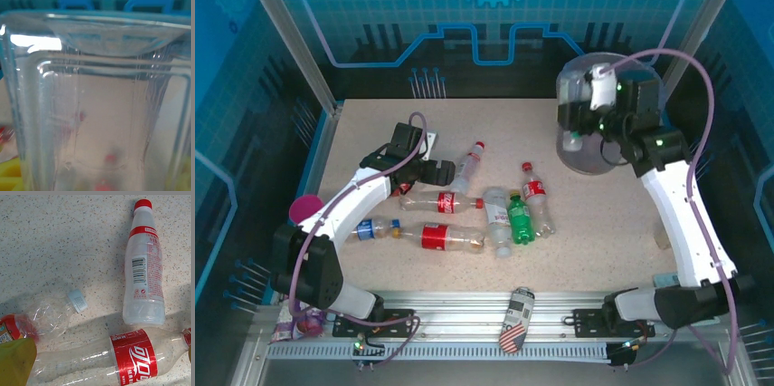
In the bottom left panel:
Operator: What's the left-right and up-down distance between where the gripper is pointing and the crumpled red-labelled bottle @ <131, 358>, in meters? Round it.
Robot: right by 0.02, down by 0.07
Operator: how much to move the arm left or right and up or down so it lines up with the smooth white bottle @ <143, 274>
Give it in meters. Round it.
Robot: right by 0.04, up by 0.00
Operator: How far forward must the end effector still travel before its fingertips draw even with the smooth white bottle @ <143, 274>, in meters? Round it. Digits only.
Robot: 0.12
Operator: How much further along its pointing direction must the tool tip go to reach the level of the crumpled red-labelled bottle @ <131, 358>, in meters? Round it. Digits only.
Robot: 0.05
